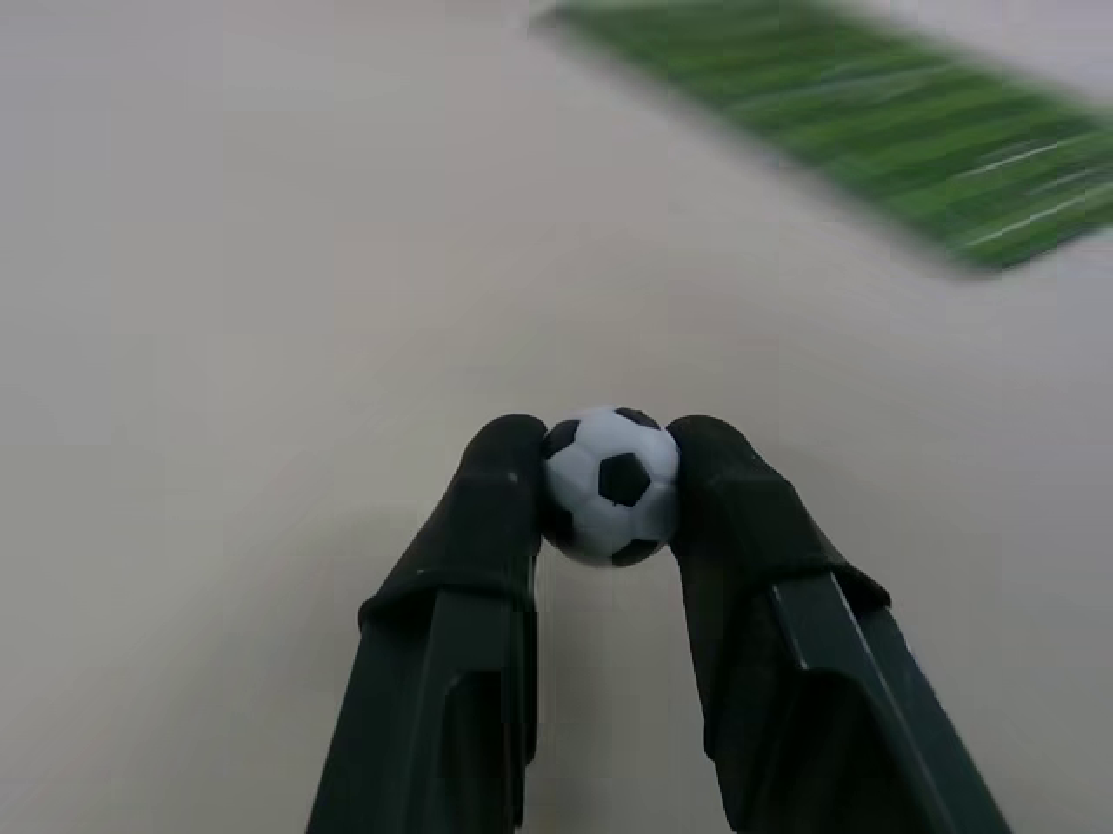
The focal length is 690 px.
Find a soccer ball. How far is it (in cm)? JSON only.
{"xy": [607, 482], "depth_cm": 8.4}
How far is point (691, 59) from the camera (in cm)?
29.1
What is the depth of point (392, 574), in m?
0.066
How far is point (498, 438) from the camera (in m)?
0.085
